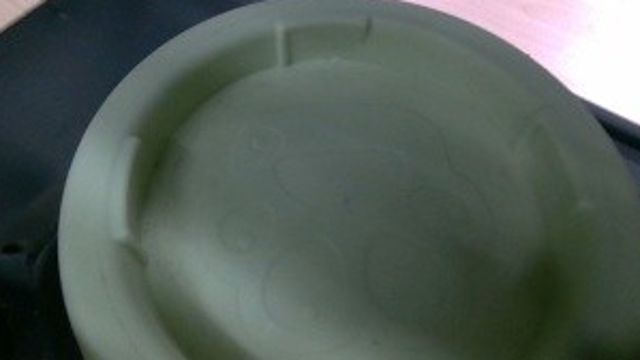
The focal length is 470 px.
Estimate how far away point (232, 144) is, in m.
0.080
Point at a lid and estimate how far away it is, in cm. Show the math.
Position in the image: (354, 234)
Opposite edges: (65, 200), (638, 200)
Size in the image = 638 - 65 = 573 px
True size ≈ 8.2 cm
Depth = focal length × true size / size in the image = 470 × 8.2 / 573 = 6.7 cm
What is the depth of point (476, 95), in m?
0.081
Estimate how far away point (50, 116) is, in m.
0.193
